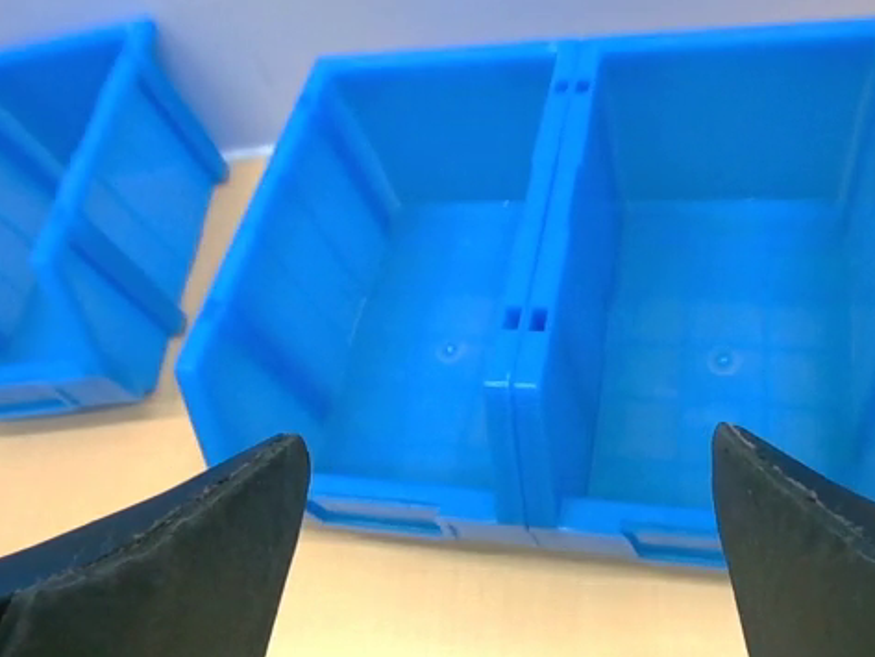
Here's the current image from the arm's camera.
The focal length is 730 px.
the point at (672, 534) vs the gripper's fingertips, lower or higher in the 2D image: lower
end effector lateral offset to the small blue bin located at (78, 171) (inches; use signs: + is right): -9.6
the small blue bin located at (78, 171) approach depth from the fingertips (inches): 9.9
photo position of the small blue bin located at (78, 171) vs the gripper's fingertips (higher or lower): higher
